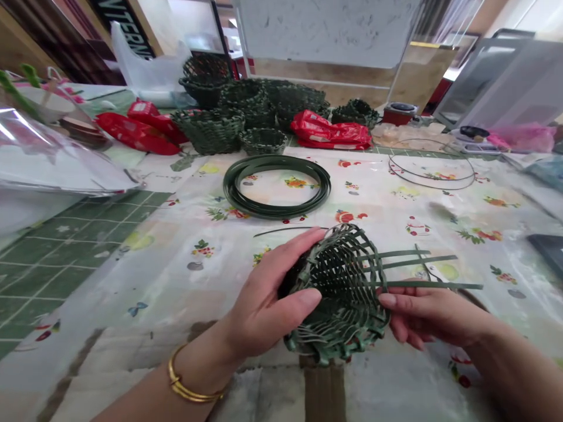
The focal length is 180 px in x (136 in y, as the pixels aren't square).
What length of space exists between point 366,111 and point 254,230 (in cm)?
66.9

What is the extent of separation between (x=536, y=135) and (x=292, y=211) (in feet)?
3.051

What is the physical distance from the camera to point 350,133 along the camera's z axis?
54.8 cm

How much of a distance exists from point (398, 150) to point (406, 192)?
27.6cm

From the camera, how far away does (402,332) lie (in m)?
0.155

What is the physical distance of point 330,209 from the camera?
377 millimetres

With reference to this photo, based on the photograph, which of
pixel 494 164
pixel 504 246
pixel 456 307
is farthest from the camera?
pixel 494 164

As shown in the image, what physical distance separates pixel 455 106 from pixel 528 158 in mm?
1619

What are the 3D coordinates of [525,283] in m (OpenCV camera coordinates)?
(0.405, 0.162, 0.230)

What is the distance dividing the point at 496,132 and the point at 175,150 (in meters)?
1.125

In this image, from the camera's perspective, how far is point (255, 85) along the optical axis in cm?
61.4

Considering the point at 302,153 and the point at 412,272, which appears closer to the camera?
the point at 412,272

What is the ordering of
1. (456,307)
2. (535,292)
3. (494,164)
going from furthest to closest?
(494,164) → (535,292) → (456,307)

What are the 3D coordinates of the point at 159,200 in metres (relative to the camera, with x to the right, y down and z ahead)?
(-0.239, -0.028, 0.426)

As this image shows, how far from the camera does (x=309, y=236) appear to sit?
175 millimetres

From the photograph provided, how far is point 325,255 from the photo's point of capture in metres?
0.257

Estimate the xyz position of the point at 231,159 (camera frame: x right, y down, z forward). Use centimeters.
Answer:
(-12.7, -18.1, 53.1)

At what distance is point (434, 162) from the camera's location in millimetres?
499

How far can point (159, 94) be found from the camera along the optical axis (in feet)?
2.591

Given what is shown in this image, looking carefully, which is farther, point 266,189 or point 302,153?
point 302,153

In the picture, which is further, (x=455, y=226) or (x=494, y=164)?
(x=494, y=164)

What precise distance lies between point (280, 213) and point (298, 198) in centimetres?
6.7

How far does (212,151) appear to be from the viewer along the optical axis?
1.771 feet
